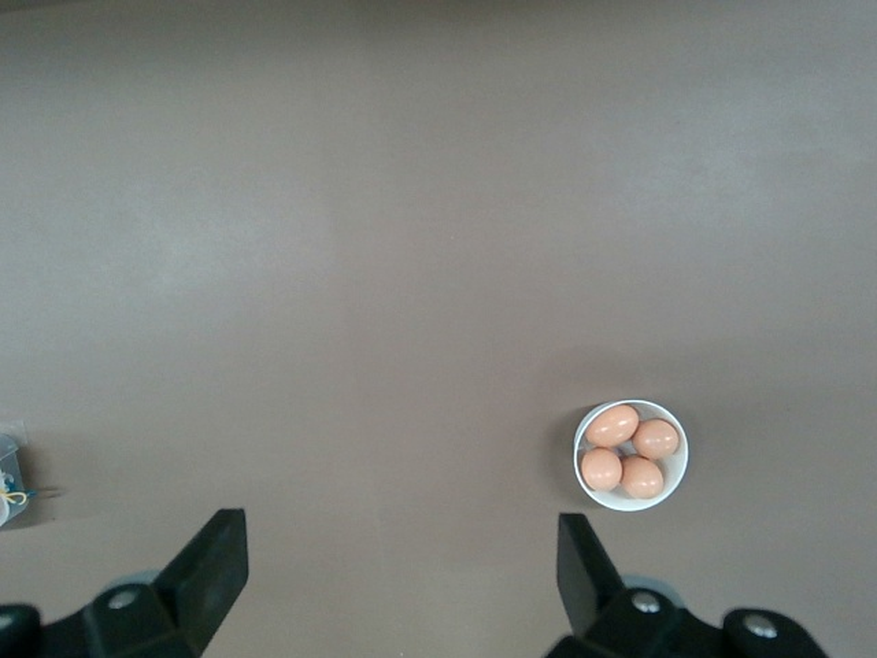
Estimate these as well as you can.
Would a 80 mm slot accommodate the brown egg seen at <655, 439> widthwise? Yes.
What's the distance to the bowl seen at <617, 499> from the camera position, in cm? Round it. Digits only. 55
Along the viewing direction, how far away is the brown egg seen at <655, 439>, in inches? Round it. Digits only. 21
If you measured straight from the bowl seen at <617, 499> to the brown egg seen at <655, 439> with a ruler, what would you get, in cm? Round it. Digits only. 7
